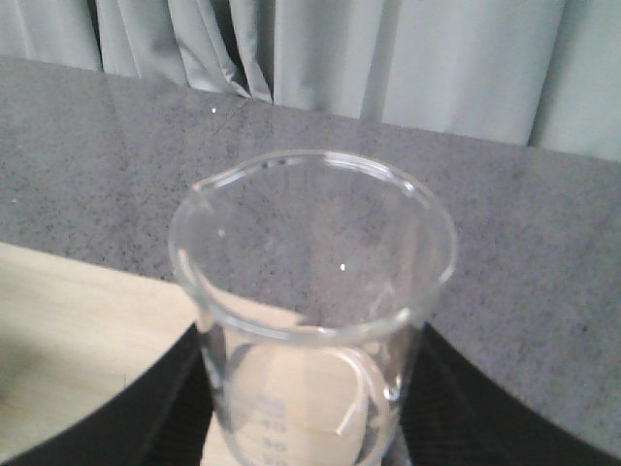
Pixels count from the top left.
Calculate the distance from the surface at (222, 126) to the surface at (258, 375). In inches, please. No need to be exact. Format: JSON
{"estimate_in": 18}
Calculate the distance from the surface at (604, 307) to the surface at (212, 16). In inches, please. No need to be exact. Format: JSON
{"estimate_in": 18}
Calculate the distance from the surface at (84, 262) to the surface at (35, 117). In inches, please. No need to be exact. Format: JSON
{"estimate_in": 10}
